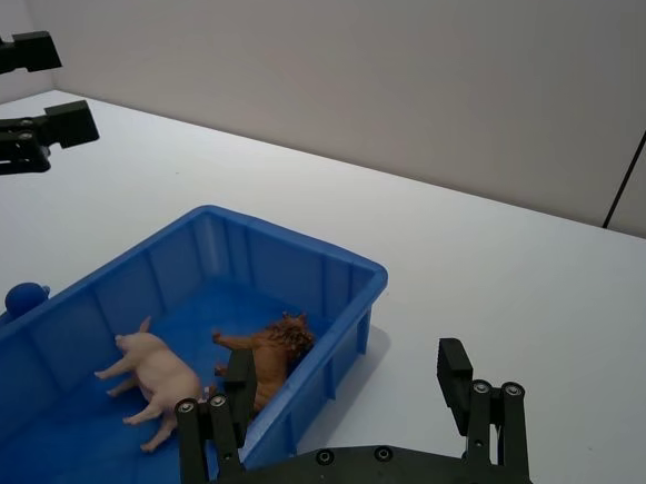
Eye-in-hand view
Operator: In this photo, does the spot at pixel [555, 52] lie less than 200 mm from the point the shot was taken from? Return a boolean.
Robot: false
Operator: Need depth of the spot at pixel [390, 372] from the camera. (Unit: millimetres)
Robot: about 328 mm
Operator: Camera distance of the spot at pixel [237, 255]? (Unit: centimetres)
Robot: about 38 cm
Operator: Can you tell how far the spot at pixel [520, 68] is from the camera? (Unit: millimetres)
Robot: about 450 mm
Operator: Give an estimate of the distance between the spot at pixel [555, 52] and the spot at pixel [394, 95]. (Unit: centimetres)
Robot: about 18 cm
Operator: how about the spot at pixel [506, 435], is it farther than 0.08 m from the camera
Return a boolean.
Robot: true
